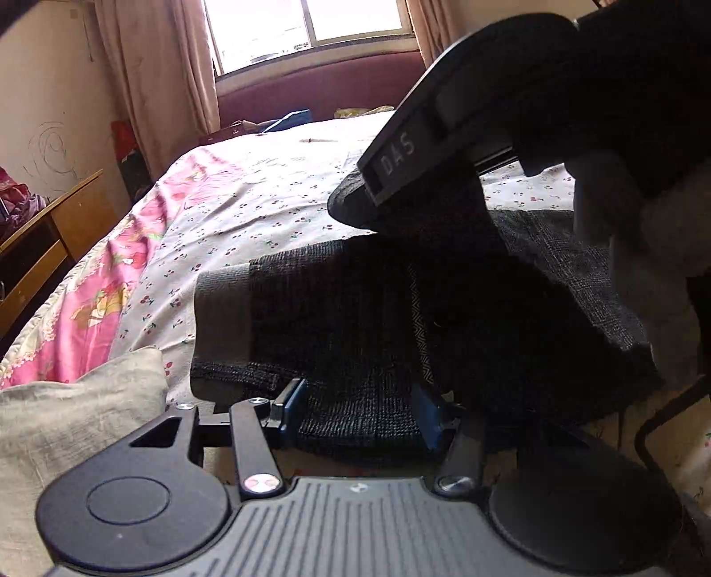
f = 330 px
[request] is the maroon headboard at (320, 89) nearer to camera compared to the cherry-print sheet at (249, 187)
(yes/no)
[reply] No
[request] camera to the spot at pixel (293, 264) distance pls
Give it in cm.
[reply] Estimated at 20.0 cm.
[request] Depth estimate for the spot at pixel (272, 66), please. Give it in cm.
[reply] Around 166.7 cm.
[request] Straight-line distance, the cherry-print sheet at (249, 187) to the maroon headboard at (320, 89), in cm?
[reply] Around 166.6 cm, point to point.
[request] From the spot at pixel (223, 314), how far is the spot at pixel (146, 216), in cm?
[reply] I'd say 63.1 cm.
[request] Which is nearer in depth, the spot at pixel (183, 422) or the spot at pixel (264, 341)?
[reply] It's the spot at pixel (183, 422).
